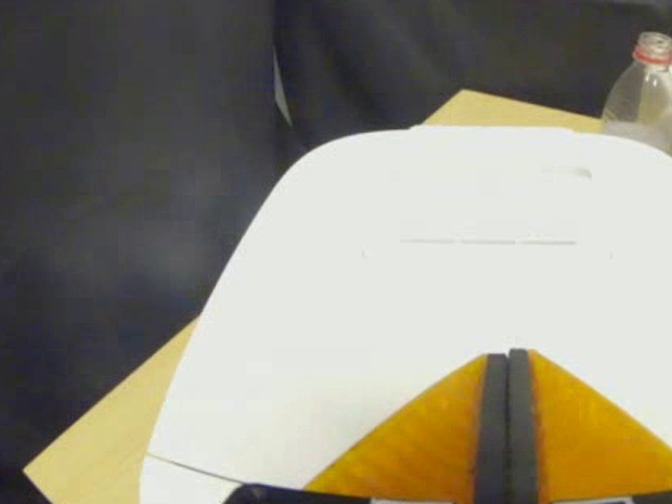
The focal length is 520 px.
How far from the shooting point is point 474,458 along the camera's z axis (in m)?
0.107

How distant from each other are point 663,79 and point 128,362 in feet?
3.162

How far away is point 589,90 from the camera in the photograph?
2.073 feet

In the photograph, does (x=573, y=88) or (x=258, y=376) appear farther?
(x=573, y=88)

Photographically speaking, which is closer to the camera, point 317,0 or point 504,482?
point 504,482

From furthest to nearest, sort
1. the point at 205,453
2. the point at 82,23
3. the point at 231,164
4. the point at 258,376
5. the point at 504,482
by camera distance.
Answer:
the point at 231,164 → the point at 82,23 → the point at 258,376 → the point at 205,453 → the point at 504,482

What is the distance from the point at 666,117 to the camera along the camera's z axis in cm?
35.4

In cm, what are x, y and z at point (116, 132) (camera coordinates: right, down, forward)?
(-34.5, -17.6, 71.2)

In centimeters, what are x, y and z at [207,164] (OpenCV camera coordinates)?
(-22.8, -15.8, 86.2)

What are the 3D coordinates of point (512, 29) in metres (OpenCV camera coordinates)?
(0.243, -0.360, 0.631)

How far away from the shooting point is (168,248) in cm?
87.5

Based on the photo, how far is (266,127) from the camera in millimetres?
922

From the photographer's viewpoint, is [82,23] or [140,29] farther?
[140,29]

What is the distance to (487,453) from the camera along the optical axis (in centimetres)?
10.7

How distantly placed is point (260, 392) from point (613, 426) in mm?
133

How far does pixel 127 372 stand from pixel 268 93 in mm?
648

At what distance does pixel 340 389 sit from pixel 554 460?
0.111m

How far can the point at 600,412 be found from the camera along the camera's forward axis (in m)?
0.117

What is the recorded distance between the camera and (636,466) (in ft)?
0.298

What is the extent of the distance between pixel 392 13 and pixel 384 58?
91 millimetres

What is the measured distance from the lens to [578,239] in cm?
24.4

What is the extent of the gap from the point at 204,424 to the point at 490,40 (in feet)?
2.287

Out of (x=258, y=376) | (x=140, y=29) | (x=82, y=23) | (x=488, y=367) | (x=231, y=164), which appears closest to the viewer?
(x=488, y=367)
